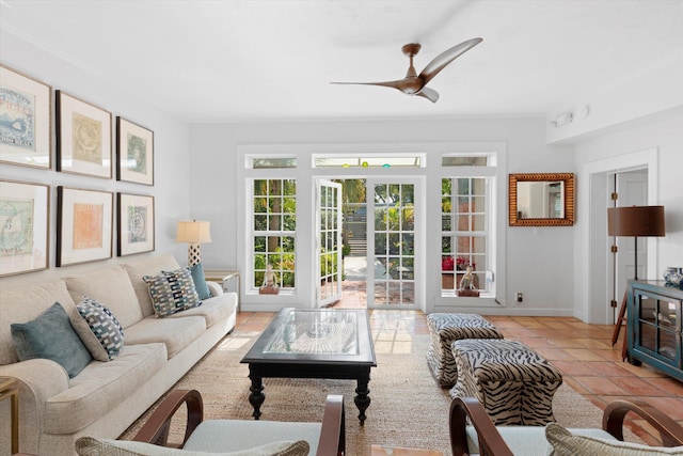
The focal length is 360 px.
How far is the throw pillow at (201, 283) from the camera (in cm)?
389.1
